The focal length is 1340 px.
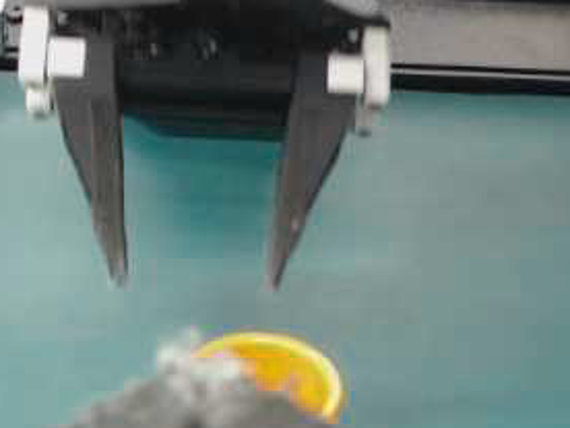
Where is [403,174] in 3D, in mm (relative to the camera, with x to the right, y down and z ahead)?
(62, -20, 710)

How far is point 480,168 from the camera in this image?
720 mm

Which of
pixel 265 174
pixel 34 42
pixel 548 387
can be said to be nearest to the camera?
pixel 34 42

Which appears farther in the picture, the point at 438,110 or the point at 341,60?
the point at 438,110

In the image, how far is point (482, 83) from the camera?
805 millimetres

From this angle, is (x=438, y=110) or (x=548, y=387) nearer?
(x=548, y=387)

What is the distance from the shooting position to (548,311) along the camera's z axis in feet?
1.973

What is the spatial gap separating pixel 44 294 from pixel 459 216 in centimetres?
21.2

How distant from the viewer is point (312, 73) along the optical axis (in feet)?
1.444

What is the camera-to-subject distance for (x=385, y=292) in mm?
610

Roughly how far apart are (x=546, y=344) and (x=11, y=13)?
39.8 cm

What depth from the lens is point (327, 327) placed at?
58.2cm

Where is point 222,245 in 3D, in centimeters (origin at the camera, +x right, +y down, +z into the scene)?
(-3.0, 1.5, 64.2)

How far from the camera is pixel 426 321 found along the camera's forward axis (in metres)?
0.591

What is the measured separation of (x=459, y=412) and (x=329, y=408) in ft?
0.246

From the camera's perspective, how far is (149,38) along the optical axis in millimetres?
445

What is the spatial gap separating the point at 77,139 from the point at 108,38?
0.034 m

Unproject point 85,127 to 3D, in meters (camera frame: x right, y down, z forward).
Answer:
(-0.064, -0.028, 0.436)

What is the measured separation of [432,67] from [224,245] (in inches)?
9.10

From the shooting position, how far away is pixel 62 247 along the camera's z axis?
2.071ft

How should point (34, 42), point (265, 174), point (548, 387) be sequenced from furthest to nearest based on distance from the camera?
point (265, 174)
point (548, 387)
point (34, 42)

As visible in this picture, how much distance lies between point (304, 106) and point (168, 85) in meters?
0.046

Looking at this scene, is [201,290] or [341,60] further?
[201,290]
